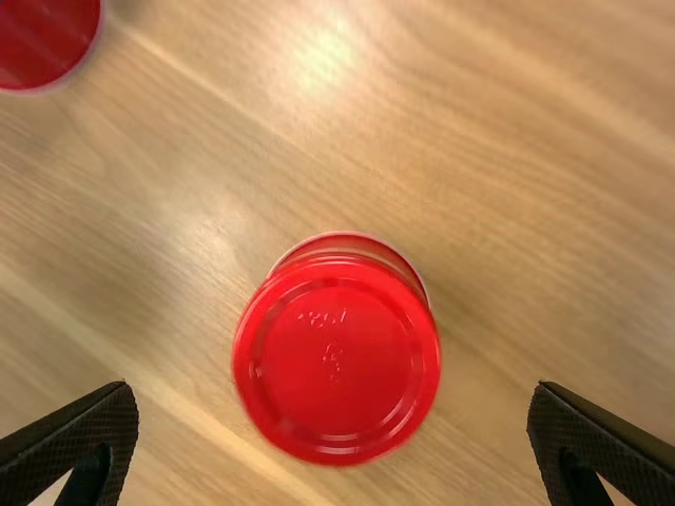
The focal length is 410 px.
**Question:** distance point (320, 225) and point (565, 331)
[centimetres] Use a full sentence.
**Answer:** A straight line from point (320, 225) to point (565, 331) would be 15.0 cm long.

**Question:** Measure point (188, 101) to point (393, 431), straight line. [centimetres] Use a full sentence.
**Answer:** The distance separating point (188, 101) and point (393, 431) is roughly 21.5 cm.

**Question:** Camera-to-point (393, 431) range? [centimetres] Use a full sentence.
**Answer:** In this image, the depth of point (393, 431) is roughly 11.9 cm.

**Question:** At what distance from the camera does point (320, 225) appear? [centimetres] Use a full sentence.
**Answer:** Seen from the camera, point (320, 225) lies at a depth of 23.5 cm.

